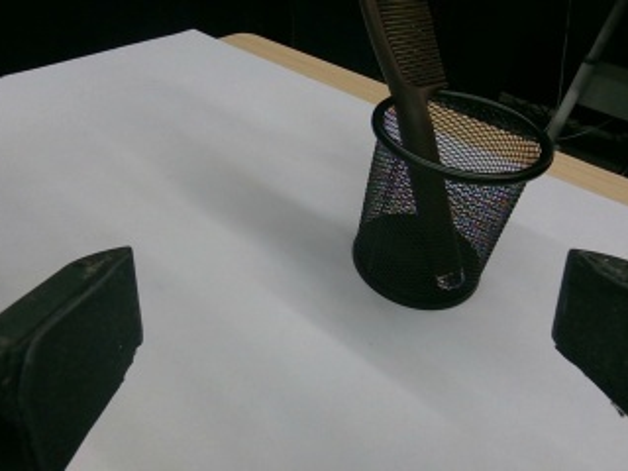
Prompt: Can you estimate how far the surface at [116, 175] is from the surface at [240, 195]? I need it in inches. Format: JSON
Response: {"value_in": 4}

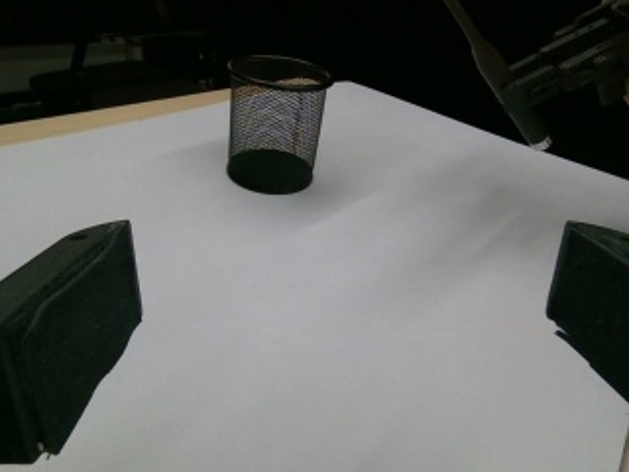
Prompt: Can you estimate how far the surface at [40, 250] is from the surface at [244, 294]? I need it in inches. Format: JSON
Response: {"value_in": 5}

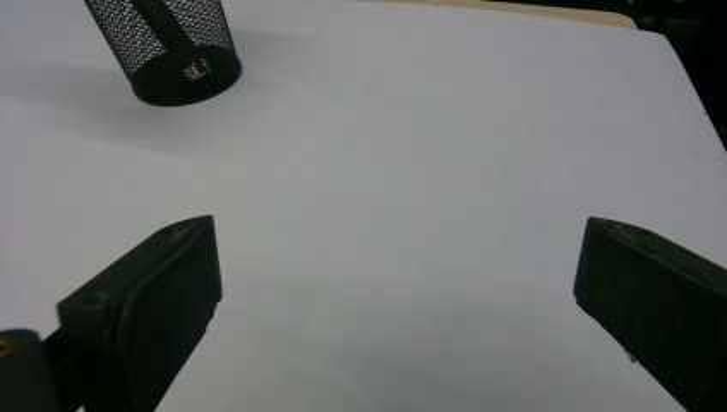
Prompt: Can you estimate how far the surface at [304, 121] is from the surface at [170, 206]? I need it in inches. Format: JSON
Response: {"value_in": 4}

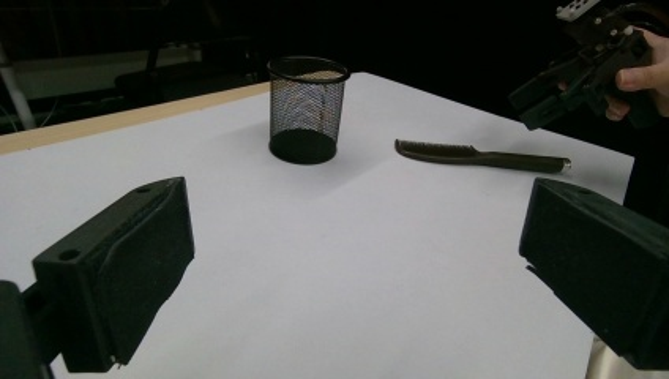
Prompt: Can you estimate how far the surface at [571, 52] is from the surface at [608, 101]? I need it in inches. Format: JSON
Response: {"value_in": 3}

